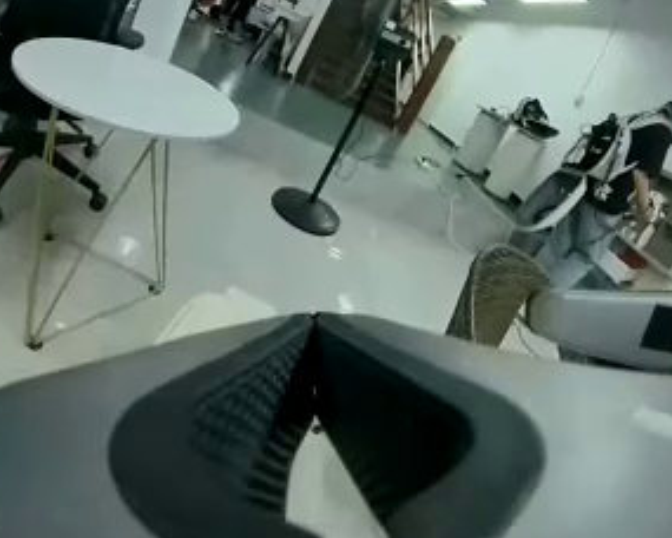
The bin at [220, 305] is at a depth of 26 in.
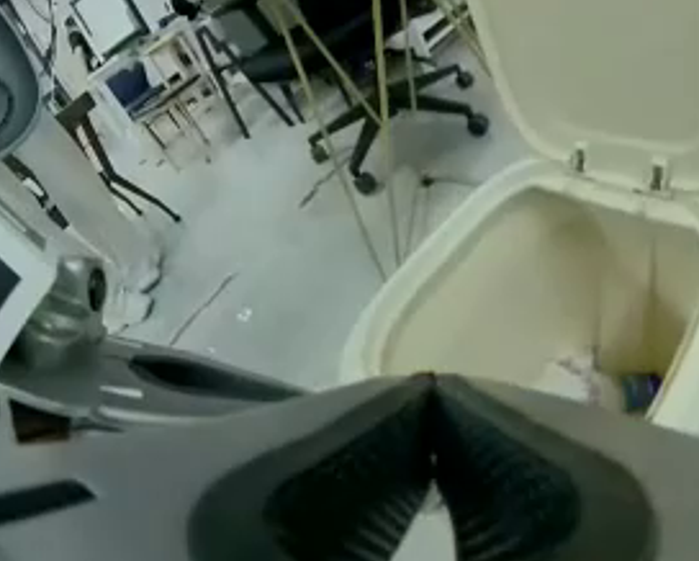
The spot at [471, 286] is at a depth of 13 in.
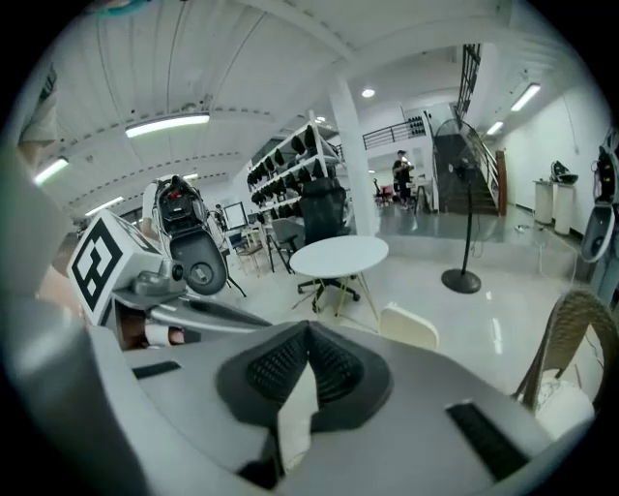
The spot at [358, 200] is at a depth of 72 in.
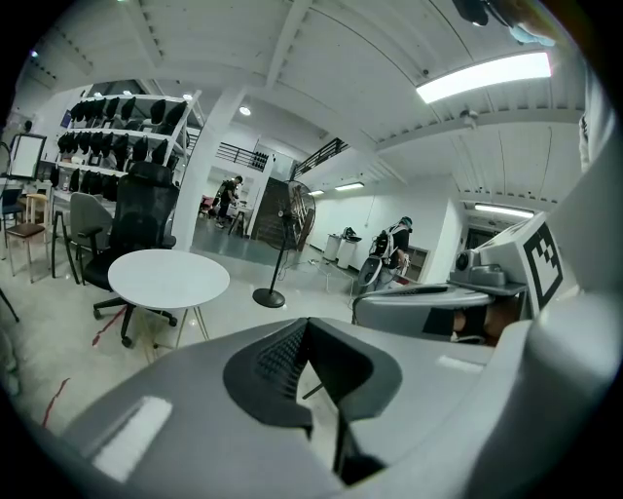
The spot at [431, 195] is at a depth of 91 in.
